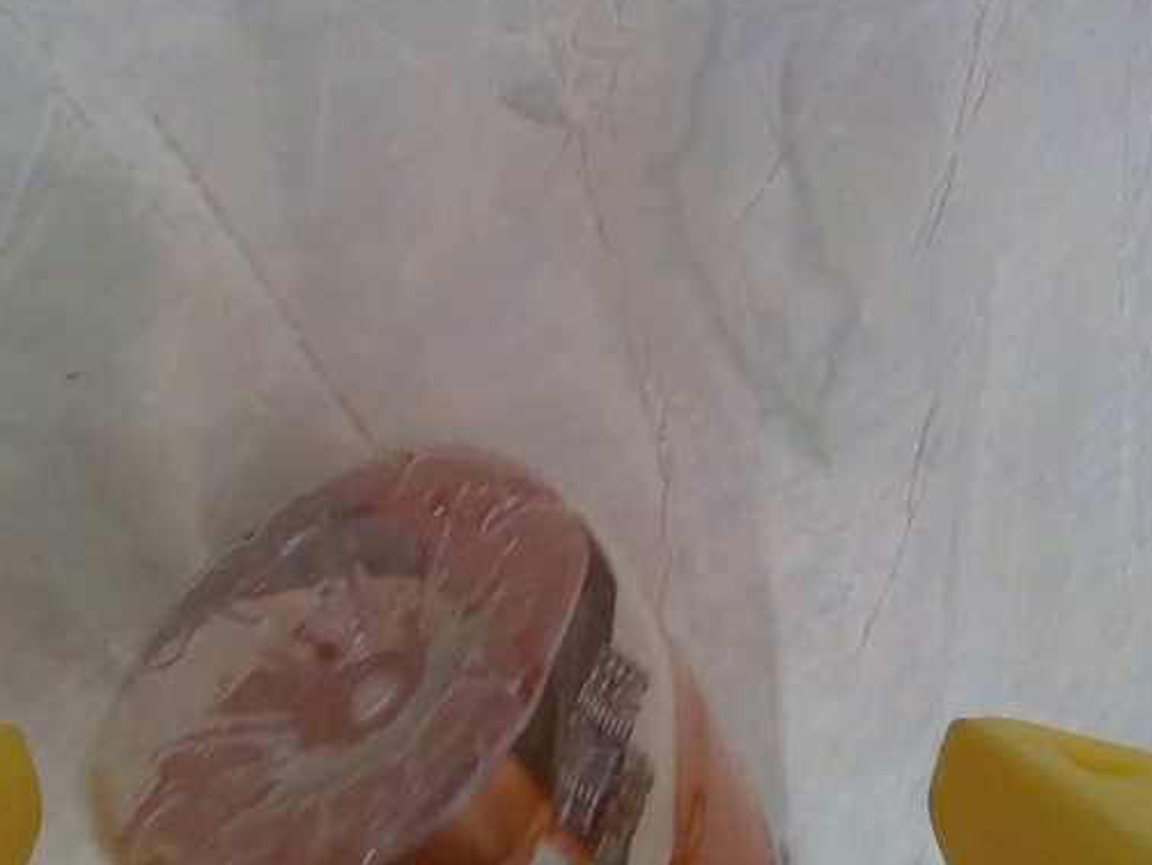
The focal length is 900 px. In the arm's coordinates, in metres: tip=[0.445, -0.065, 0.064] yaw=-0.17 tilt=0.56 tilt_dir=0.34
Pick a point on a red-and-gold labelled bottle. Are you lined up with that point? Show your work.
Red-and-gold labelled bottle: pixel (409, 746)
Where the gripper would land: (483, 770)
Offset right in the picture ≈ -0.013 m
Offset up in the picture ≈ 0.013 m
Picture right, in the arm's axes = (cos(yaw), sin(yaw)) = (cos(-0.17), sin(-0.17)) = (0.986, -0.169)
Picture up, in the arm's axes = (-sin(yaw), cos(yaw)) = (0.169, 0.986)
Move = offset right · picture right + offset up · picture up = -0.013 · (0.986, -0.169) + 0.013 · (0.169, 0.986) = (-0.011, 0.015) m
Goal = tip + move = (0.445, -0.065) + (-0.011, 0.015) = (0.434, -0.050) m
Distance to move = √((-0.011)² + 0.015²) = 0.019 m
Lined up (within 0.02 m)? 0.019 < 0.02, so yes
